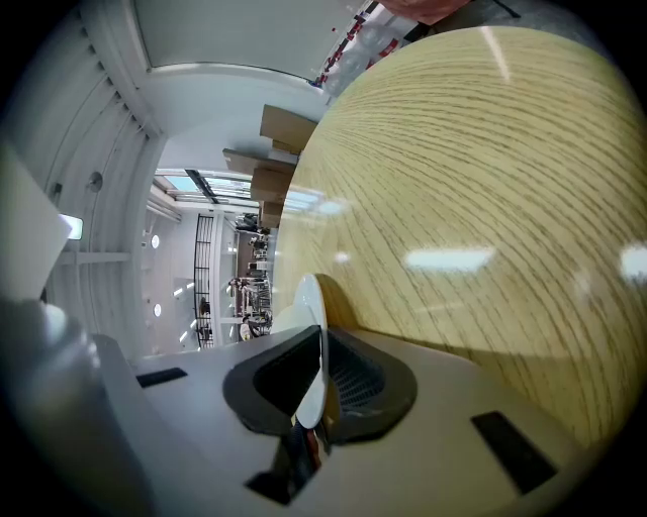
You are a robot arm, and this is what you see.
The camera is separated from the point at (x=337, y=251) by 12.8 cm.
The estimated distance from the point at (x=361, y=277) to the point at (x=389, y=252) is 2.8 cm.
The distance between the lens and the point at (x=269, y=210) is 268.6 cm.
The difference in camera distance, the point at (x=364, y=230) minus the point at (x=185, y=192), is -401.8 cm.
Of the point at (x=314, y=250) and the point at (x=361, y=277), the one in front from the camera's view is the point at (x=361, y=277).
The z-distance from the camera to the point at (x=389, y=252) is 7.9 cm.
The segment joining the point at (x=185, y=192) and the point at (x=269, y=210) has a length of 437.4 cm.
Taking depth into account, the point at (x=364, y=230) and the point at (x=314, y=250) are 8.5 cm apart.
